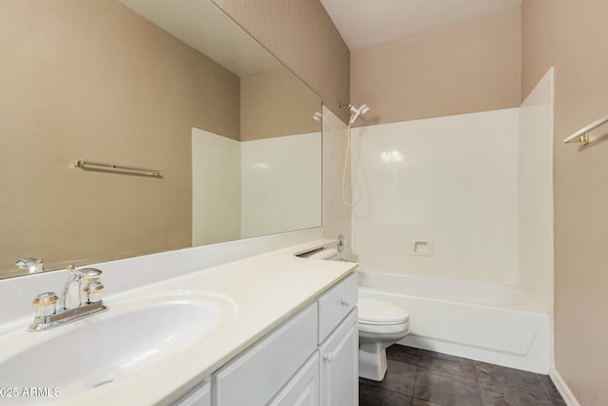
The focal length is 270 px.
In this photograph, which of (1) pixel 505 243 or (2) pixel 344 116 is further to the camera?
(2) pixel 344 116

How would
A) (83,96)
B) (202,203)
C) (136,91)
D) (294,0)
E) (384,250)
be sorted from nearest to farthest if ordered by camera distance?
(83,96) < (136,91) < (202,203) < (294,0) < (384,250)

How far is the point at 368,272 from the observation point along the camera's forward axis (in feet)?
8.34

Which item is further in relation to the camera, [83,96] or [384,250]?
[384,250]

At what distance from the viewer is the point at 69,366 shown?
558 mm

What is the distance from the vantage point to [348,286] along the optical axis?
3.66 feet

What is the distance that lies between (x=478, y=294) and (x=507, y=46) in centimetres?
205

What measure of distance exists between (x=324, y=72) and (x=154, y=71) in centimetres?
151

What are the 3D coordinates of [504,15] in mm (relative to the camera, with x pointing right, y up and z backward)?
(1649, 1541, -2225)

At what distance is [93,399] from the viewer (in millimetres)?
360

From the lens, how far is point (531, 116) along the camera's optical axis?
6.38 feet

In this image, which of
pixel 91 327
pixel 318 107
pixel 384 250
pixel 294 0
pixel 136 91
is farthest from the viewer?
pixel 384 250

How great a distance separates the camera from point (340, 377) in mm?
1028

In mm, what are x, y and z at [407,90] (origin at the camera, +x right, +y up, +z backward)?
(965, 1051, -2537)

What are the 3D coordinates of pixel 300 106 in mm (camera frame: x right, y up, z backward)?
(-24, 679, -1903)

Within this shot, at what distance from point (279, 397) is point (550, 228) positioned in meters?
1.86

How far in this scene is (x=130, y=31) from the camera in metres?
0.89

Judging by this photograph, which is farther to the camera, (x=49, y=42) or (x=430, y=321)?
(x=430, y=321)

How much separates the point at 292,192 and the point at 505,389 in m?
1.68

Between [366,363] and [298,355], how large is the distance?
113 cm

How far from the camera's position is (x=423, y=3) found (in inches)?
82.7

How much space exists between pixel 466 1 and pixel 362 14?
0.79 m

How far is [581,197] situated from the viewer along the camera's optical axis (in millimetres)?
1305
